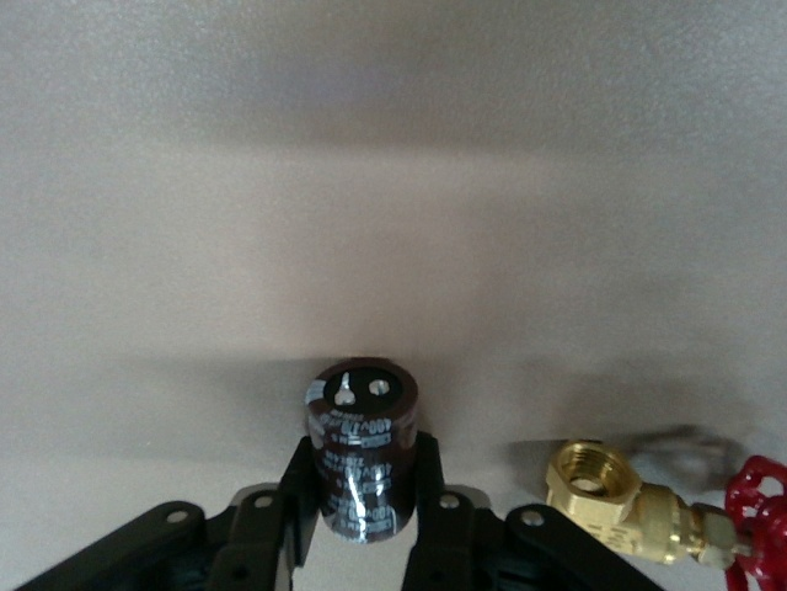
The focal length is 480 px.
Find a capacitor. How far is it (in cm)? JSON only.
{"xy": [360, 446], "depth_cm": 12.1}
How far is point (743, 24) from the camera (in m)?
0.101
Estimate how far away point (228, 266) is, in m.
0.129
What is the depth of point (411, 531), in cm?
17.9
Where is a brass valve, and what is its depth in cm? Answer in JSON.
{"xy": [614, 490], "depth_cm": 14.1}
